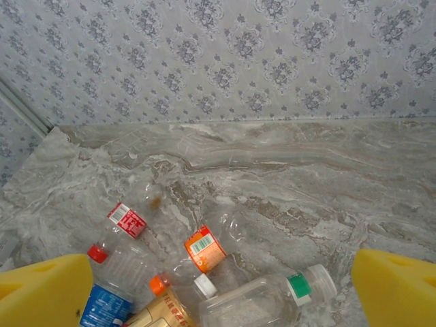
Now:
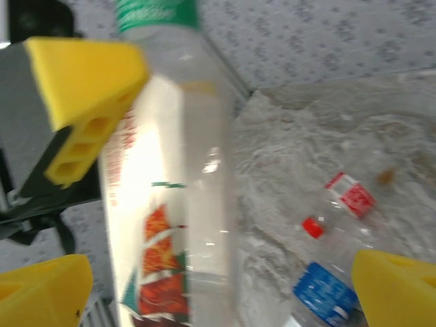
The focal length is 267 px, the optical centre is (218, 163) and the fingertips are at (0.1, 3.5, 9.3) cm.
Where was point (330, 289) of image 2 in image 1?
[110, 306]
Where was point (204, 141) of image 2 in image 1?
out of view
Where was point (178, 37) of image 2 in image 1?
out of view
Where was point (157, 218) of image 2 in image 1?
out of view
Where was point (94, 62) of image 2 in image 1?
out of view
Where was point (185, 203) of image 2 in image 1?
out of view
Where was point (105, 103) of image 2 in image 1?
out of view
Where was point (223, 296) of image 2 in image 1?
out of view
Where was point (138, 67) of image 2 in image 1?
out of view
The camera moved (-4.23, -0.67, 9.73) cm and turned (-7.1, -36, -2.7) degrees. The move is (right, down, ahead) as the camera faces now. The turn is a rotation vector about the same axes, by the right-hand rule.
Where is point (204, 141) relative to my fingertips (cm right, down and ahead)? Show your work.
Match in image 1: out of view, so can't triangulate
Depth by eye ~ 10.6 cm
Right of the camera = (x - centre x) * depth / focal length = (204 - 218) * 10.6 / 267 = -0.6 cm
Down from the camera = (y - centre y) * depth / focal length = (141 - 163) * 10.6 / 267 = -0.9 cm
Offset = (right, down, depth) - fingertips = (-0.6, -0.9, 10.6) - (0.1, 3.5, 9.3) = (-0.7, -4.4, 1.3) cm
Would the fingertips close on that exact spot? no
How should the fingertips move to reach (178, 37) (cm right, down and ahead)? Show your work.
Match in image 1: out of view, so can't triangulate
Depth by eye ~ 11.3 cm
Right of the camera = (x - centre x) * depth / focal length = (178 - 218) * 11.3 / 267 = -1.7 cm
Down from the camera = (y - centre y) * depth / focal length = (37 - 163) * 11.3 / 267 = -5.3 cm
Offset = (right, down, depth) - fingertips = (-1.7, -5.3, 11.3) - (0.1, 3.5, 9.3) = (-1.8, -8.8, 2.0) cm
Would the fingertips close on that exact spot? no
